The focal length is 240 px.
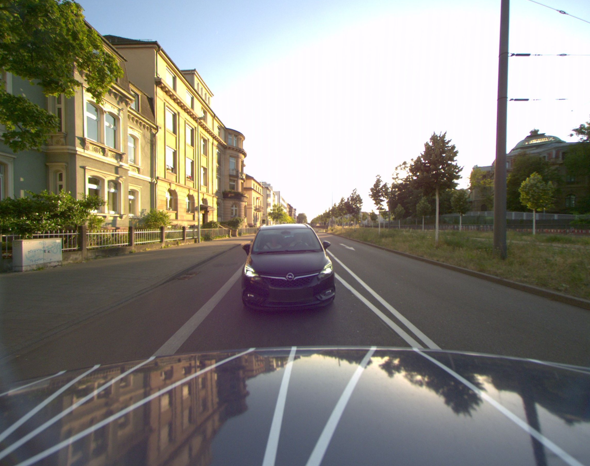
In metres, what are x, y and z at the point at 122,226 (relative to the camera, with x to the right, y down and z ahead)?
(-10.56, -0.41, 14.39)

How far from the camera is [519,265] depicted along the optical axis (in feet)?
24.6

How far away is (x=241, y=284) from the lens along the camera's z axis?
4.07 m

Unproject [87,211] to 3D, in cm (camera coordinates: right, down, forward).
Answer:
(-800, -86, 908)

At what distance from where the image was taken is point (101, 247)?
36.8 feet

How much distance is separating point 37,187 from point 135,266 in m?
6.99

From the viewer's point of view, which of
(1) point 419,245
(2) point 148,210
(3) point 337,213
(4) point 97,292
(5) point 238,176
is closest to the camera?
(4) point 97,292

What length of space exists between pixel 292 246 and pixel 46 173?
13144mm

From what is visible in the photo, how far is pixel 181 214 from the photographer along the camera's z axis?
2352 cm

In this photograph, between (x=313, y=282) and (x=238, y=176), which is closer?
(x=313, y=282)

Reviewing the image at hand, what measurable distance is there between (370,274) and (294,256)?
12.5 feet

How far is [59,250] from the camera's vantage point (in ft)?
27.0

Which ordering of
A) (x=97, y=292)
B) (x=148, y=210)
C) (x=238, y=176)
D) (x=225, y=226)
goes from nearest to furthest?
(x=97, y=292)
(x=148, y=210)
(x=225, y=226)
(x=238, y=176)

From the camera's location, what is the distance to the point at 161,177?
2034cm

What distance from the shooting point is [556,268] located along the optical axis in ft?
21.5

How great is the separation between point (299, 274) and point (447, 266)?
6.55 meters

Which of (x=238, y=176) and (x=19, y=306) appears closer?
(x=19, y=306)

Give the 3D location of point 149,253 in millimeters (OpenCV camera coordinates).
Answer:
(-7769, 1105, 12665)

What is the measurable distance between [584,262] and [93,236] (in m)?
17.5

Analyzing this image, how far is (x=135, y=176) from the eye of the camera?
1720 centimetres

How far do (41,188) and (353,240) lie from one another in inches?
803

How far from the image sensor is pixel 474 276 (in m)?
6.70

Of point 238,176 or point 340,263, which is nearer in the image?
point 340,263
